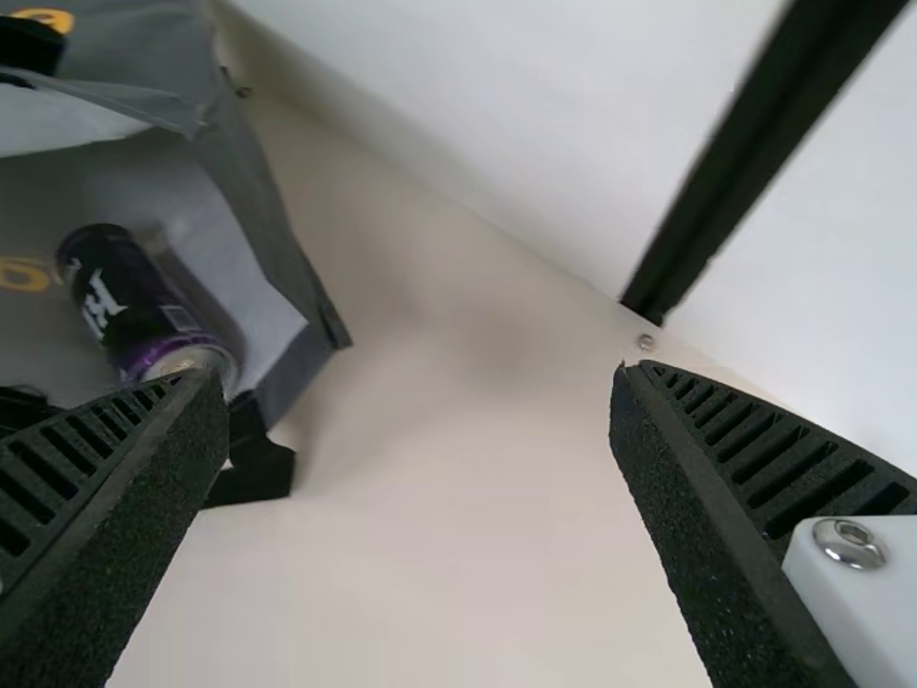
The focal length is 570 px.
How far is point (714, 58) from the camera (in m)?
0.27
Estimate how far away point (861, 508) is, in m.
0.07
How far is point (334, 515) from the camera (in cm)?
36.4
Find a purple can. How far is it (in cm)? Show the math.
Location: (138, 318)
Endpoints: (106, 351), (174, 293)
Size in the image = sqrt((174 - 106)**2 + (351 - 293)**2) = 89 px
Physical size ~ 5.0 cm
Depth = focal length * physical size / size in the image = 570 * 5.0 / 89 = 32.0 cm
